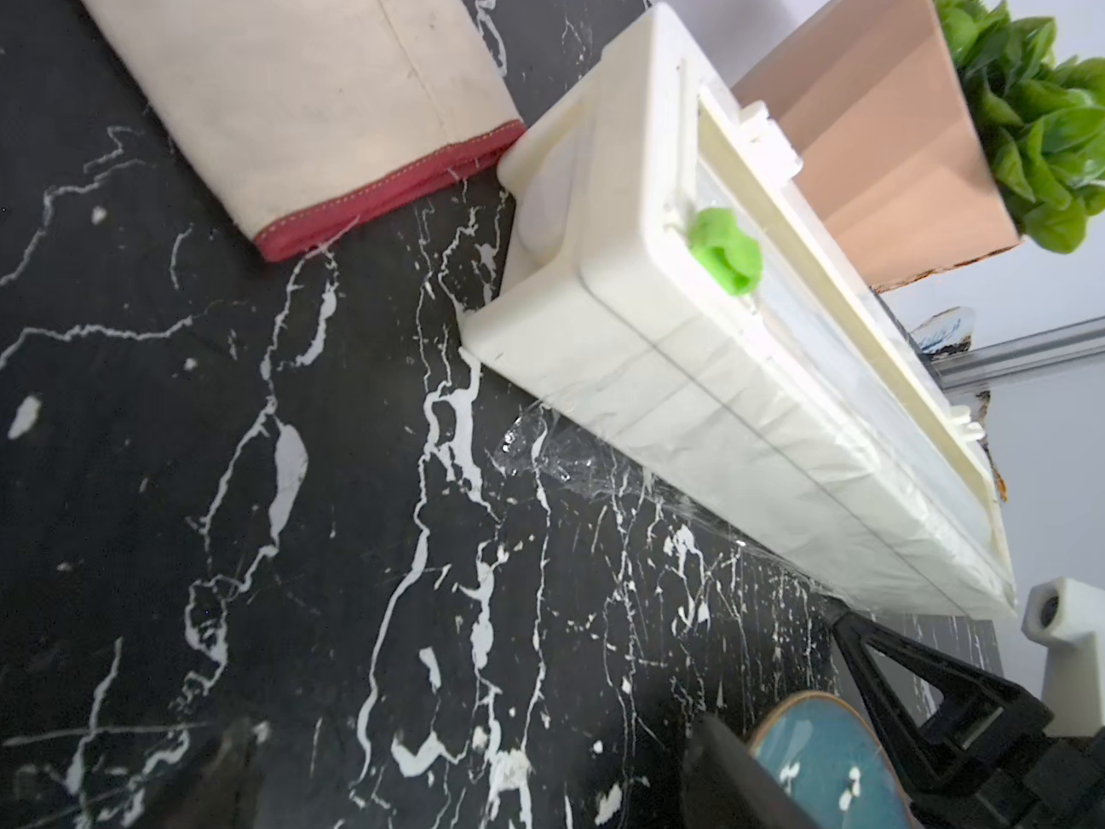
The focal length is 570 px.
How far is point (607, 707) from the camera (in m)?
0.20
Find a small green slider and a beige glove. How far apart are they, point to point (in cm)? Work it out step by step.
Small green slider: pixel (722, 248), depth ≈ 13.8 cm
Beige glove: pixel (296, 42), depth ≈ 16.4 cm
Offset in the image plane ≈ 12.8 cm
Depth offset = 16.4 - 13.8 = 2.6 cm
Distance = sqrt(offset in the image plane^2 + depth offset^2) = sqrt(12.8^2 + 2.6^2) = 13.1 cm
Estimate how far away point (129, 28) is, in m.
0.13
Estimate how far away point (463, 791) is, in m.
0.16
